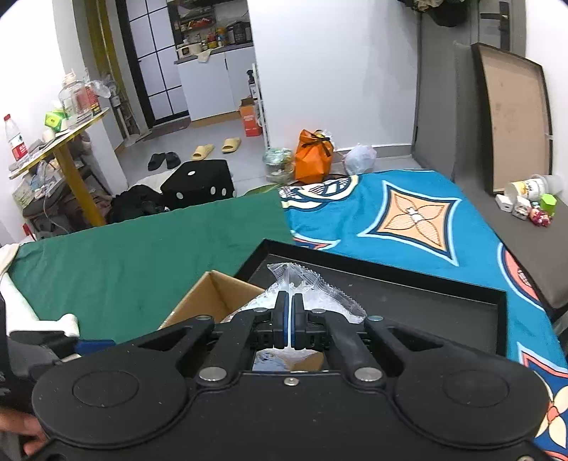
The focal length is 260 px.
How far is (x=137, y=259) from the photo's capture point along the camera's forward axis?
50.1cm

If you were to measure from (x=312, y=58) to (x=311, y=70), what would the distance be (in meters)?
0.067

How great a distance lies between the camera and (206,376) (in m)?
0.054

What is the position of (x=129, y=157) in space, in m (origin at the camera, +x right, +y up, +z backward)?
(-1.622, 0.773, -2.217)

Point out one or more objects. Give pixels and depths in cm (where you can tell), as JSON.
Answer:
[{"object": "clear plastic bag", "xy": [319, 287]}, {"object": "blue patterned cloth", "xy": [408, 220], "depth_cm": 47.7}]

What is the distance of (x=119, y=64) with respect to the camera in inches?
83.88

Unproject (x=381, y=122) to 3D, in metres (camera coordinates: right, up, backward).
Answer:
(0.537, 0.671, -1.425)

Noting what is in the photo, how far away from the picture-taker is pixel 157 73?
236.6 cm

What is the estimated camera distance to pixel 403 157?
157.0 centimetres

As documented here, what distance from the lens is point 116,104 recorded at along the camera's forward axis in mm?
2224

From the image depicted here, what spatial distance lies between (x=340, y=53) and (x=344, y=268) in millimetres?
1250

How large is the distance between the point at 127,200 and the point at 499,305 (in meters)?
1.439

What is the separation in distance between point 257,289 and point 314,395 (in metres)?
0.243

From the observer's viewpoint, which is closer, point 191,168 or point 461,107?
point 461,107

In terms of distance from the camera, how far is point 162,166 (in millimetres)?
1864

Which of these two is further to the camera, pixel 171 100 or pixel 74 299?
pixel 171 100

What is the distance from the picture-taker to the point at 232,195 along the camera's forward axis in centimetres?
136.5

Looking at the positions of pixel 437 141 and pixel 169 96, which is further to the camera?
pixel 169 96
